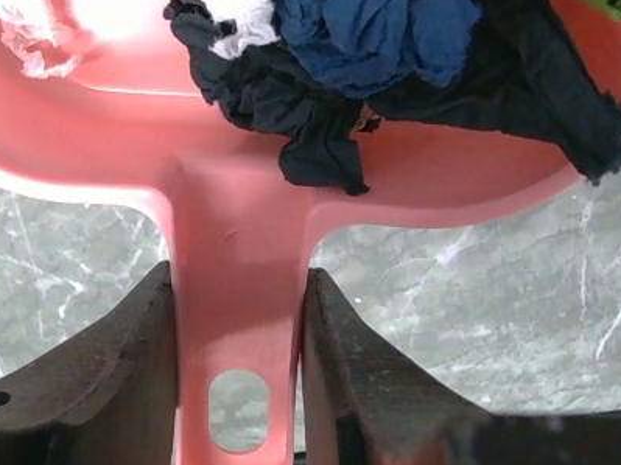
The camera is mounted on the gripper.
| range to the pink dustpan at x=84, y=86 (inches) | 5.3 |
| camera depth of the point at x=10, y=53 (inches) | 5.1 |
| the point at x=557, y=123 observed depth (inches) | 4.1 |
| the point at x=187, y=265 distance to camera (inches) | 5.0 |
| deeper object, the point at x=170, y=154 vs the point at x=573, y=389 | point at x=573, y=389 |
